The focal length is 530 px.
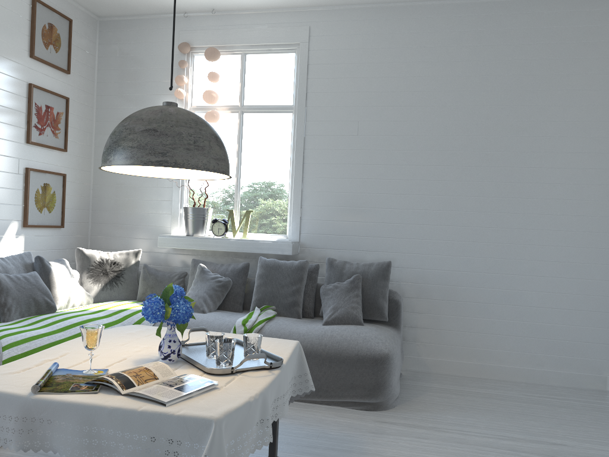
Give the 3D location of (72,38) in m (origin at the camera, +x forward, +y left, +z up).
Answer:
(5.68, 2.50, 2.15)

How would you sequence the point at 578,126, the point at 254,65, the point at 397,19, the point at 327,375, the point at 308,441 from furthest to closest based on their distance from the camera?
the point at 254,65 → the point at 397,19 → the point at 578,126 → the point at 327,375 → the point at 308,441

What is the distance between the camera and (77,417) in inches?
72.0

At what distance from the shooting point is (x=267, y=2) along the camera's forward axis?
5454 millimetres

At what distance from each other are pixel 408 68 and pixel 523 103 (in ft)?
3.82

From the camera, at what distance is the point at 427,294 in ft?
17.3

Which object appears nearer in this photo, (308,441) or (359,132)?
(308,441)

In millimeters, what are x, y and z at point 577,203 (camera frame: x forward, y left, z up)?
(4968, -2575, 323)

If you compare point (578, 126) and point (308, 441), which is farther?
point (578, 126)

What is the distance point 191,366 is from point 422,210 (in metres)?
3.46

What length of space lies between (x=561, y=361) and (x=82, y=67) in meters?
5.86

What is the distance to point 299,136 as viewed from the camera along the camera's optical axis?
5558mm

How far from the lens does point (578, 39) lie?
4.96 m

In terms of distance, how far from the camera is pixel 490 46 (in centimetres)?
513

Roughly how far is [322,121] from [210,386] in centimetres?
393

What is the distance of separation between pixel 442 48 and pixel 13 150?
13.9 feet

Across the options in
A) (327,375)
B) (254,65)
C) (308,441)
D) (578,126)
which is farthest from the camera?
(254,65)

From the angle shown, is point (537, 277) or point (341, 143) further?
point (341, 143)

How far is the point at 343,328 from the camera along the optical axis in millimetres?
4431

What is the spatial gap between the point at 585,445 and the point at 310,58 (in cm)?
424

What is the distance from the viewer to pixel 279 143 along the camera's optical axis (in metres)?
5.69

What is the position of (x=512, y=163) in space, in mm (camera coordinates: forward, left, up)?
(5092, -2013, 721)

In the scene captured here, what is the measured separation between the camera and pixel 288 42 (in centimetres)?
558
